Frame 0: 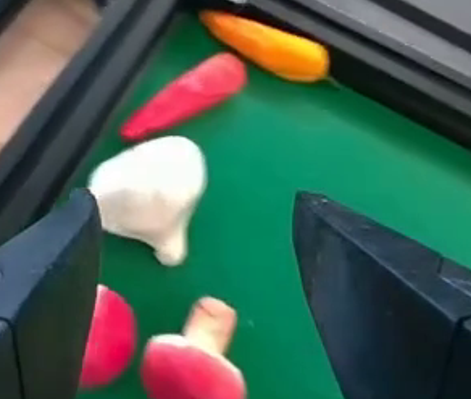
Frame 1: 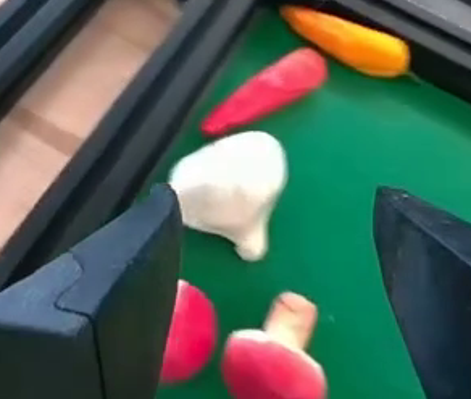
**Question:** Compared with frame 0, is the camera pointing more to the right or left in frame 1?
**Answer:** Left

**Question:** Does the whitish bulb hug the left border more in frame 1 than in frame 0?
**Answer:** No

